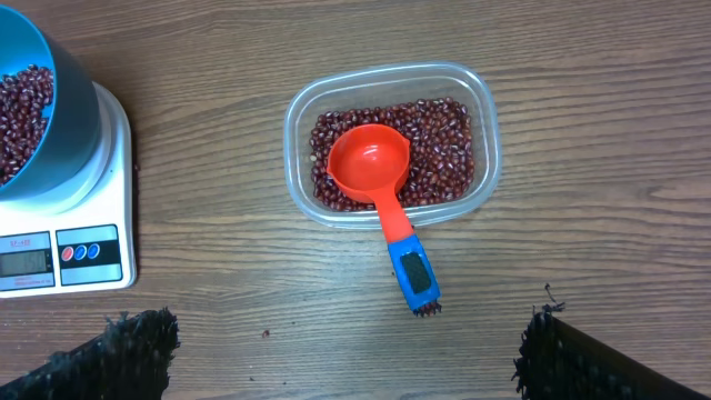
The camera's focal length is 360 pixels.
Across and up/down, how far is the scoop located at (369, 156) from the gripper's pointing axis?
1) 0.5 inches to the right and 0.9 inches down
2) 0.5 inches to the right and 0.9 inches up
1)
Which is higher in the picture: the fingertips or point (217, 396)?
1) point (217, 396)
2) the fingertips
2)
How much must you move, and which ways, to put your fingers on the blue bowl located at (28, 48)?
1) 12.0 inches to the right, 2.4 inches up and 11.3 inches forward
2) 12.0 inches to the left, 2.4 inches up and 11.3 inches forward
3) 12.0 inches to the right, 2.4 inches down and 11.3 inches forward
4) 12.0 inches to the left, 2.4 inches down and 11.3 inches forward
2)
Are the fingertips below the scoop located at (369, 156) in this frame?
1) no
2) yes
2)
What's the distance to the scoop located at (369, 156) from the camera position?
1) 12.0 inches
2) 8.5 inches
1)
